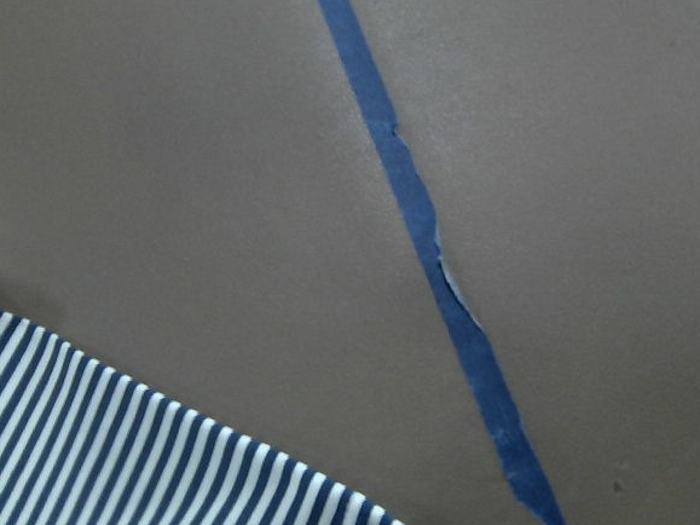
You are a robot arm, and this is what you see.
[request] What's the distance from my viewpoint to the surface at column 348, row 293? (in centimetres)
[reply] 17.5cm
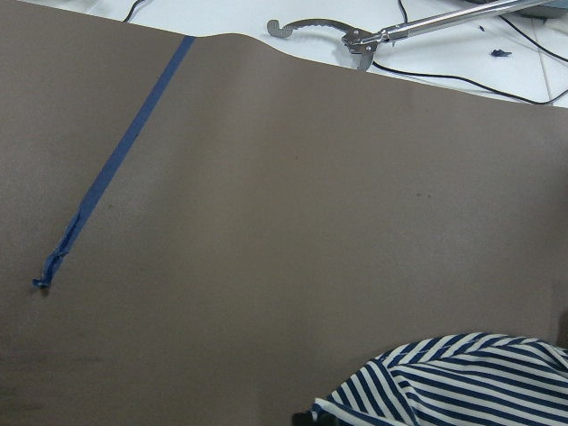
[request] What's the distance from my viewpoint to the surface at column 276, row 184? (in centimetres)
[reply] 29.0cm
